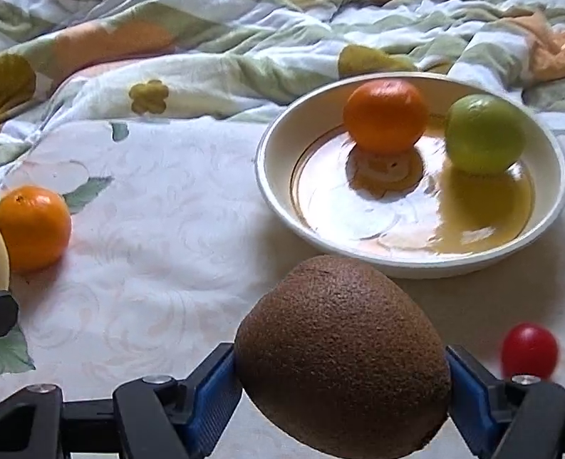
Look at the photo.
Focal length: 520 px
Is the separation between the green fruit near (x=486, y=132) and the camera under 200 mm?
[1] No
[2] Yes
[1]
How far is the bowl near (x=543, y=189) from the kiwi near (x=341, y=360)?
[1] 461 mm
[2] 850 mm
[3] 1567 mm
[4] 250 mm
[4]
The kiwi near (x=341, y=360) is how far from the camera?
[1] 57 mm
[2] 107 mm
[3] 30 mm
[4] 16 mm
[2]
